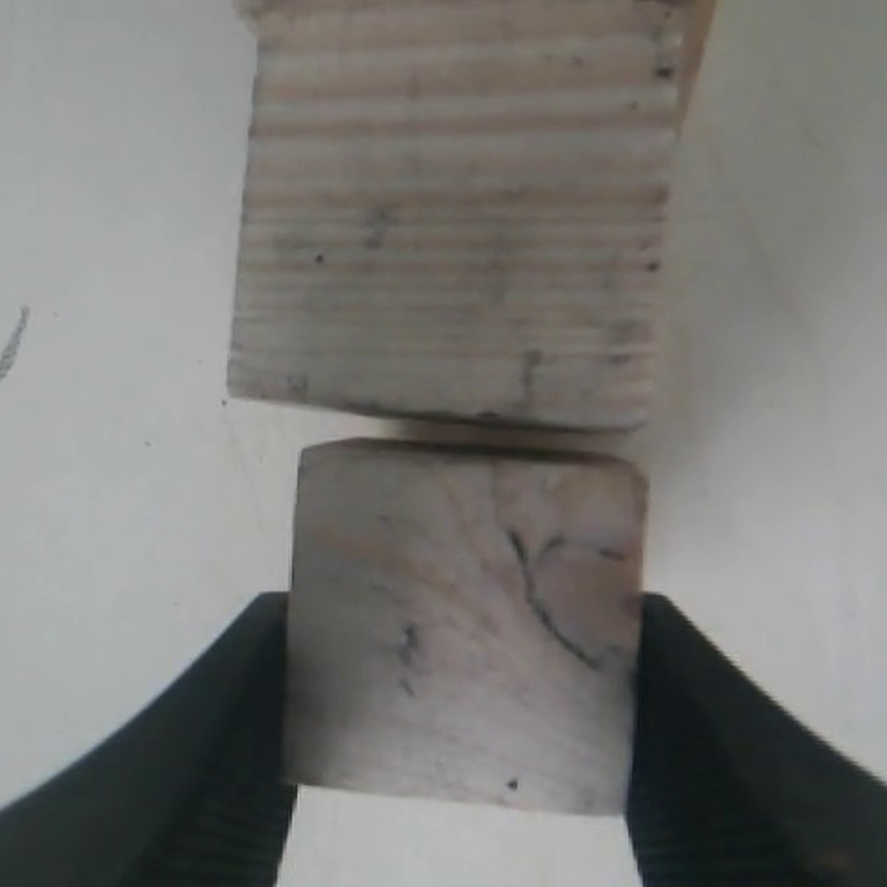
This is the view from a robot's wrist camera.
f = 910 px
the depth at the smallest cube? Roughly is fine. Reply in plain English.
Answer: 95 mm from the camera.
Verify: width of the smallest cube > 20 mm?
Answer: Yes.
